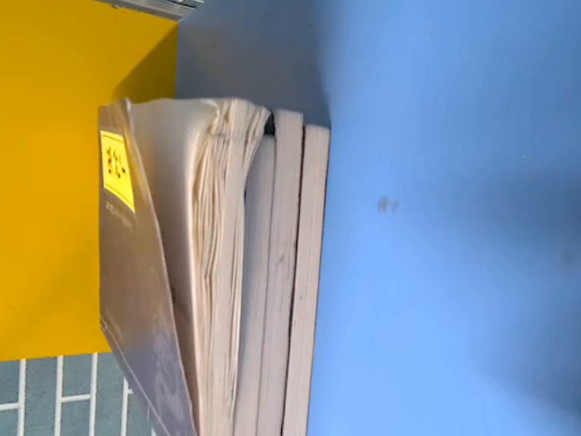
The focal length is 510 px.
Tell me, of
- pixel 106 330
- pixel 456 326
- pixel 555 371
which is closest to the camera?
pixel 555 371

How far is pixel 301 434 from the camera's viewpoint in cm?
18.2

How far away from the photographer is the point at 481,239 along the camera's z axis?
120 mm

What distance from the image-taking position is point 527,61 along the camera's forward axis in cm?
11.2

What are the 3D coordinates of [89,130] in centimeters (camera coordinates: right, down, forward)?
(-12.0, -4.8, 30.9)

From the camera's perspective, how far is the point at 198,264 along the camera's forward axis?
157 millimetres

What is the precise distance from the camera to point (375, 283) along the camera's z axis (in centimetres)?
15.3

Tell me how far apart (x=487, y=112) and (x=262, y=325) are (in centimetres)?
9.4

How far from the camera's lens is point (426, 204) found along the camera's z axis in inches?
5.37

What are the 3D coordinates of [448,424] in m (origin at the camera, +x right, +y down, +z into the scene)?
(0.040, 0.049, 0.126)

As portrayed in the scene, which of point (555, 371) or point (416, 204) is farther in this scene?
point (416, 204)

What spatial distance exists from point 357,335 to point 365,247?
26mm

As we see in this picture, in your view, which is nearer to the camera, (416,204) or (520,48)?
(520,48)

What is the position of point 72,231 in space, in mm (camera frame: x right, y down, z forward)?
(-131, 9, 309)

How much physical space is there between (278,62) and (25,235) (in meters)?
0.185

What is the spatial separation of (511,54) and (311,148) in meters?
0.074

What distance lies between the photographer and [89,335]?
12.55 inches

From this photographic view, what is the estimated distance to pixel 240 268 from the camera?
0.162 meters

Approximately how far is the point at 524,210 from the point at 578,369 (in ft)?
0.106

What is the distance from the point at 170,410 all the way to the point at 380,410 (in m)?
0.085

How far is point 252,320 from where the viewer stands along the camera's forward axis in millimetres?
168

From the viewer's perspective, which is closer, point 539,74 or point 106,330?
point 539,74

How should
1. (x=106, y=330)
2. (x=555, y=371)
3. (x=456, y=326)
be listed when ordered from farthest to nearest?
(x=106, y=330) → (x=456, y=326) → (x=555, y=371)
